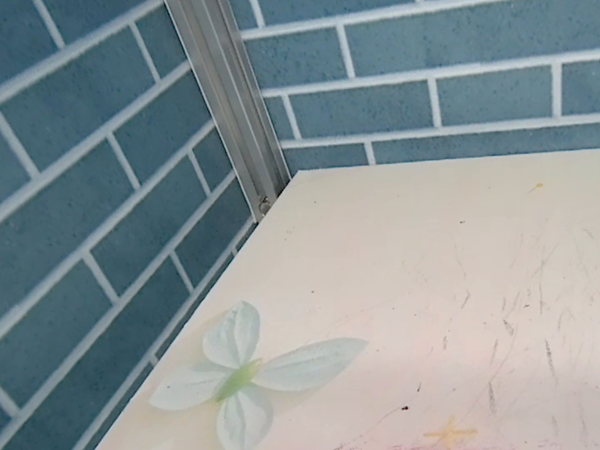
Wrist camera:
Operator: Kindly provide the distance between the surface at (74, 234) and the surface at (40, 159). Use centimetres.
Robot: 4.2 centimeters
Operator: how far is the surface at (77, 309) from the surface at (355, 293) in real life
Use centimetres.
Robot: 17.2 centimeters
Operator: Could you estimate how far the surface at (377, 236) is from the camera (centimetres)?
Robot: 38.4 centimeters
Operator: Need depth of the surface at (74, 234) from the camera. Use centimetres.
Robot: 38.3 centimeters
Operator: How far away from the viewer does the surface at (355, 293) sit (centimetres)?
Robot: 34.0 centimeters
